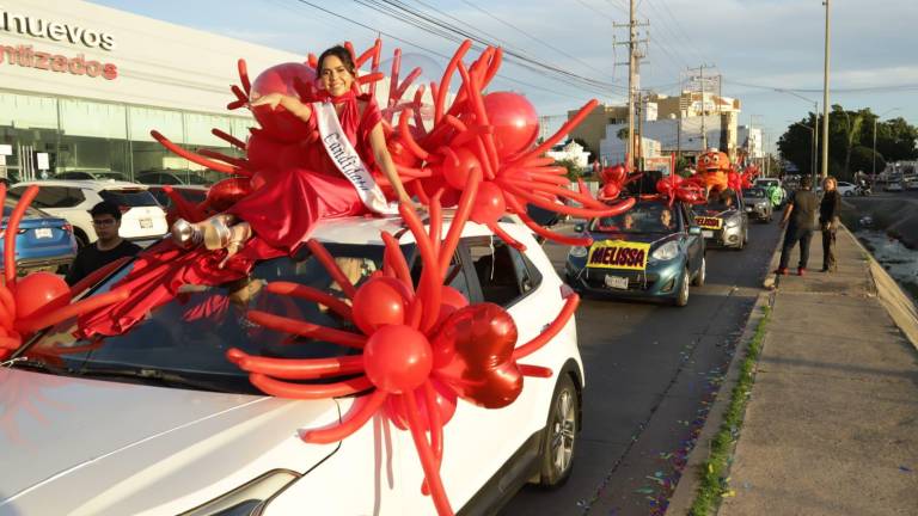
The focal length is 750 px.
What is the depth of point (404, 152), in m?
4.082
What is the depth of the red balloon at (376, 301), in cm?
248.2
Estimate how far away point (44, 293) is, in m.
3.373
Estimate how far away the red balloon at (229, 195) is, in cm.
400.4
